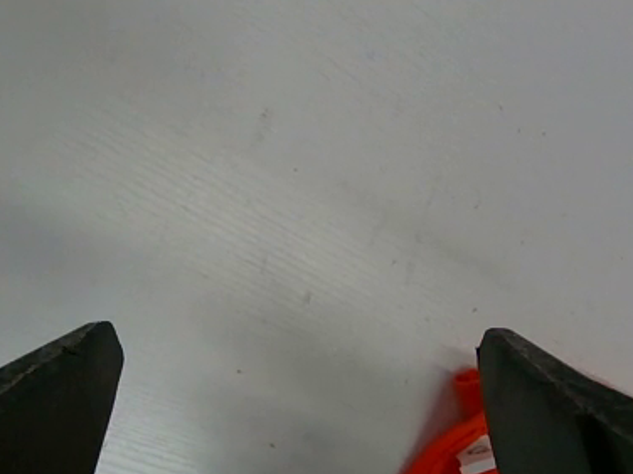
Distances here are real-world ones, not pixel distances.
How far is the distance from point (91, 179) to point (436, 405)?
0.780 feet

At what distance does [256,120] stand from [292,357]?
126 mm

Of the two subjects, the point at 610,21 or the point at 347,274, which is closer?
the point at 347,274

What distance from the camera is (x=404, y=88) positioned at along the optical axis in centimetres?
36.9

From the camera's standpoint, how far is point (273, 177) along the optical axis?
0.341m

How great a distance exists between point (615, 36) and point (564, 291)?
0.556 feet

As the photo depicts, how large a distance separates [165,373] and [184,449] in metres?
0.042

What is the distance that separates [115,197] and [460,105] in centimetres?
20.1

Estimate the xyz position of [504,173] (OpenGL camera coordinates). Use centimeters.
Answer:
(11.4, 3.8, -40.3)

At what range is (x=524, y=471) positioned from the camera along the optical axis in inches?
4.55

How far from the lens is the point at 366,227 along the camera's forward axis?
1.201 ft

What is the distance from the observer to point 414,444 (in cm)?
39.3

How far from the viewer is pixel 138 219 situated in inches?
12.37

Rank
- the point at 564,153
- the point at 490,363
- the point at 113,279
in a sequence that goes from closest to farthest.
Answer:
1. the point at 490,363
2. the point at 113,279
3. the point at 564,153

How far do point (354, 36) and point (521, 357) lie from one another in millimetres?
266

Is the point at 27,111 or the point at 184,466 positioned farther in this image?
the point at 184,466

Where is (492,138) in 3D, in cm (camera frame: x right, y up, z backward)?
(10.5, 5.9, -39.7)

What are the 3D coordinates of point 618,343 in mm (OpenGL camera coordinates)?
(213, -75, -459)

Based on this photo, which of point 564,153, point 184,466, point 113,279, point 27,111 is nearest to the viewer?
point 27,111

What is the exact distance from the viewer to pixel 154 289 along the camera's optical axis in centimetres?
32.0

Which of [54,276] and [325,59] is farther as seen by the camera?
[325,59]

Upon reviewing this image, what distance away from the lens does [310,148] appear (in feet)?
1.141

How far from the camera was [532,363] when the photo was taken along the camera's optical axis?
0.116 m
